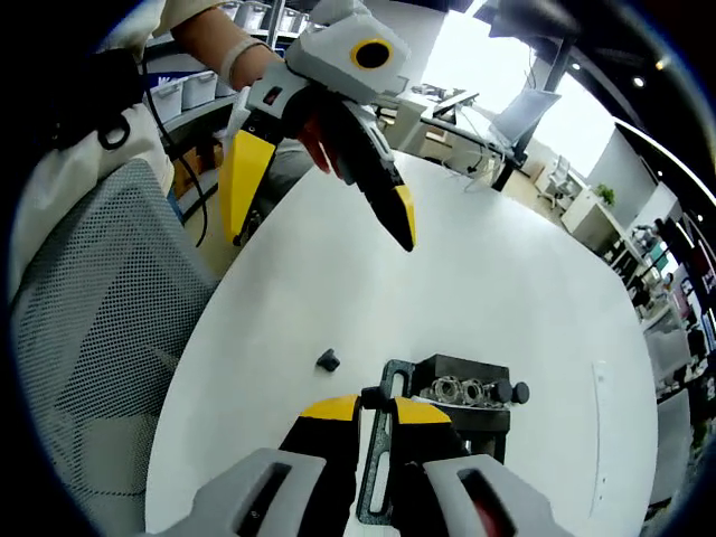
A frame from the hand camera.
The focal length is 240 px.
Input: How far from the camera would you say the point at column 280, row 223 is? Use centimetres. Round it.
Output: 28 centimetres.
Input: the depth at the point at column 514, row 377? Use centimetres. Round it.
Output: 22 centimetres.
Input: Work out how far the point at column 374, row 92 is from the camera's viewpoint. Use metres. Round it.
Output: 0.14 metres.
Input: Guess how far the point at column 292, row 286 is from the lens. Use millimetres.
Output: 233 millimetres.
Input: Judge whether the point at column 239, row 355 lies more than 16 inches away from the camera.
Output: No.
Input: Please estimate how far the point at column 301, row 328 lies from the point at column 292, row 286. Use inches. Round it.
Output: 2 inches.
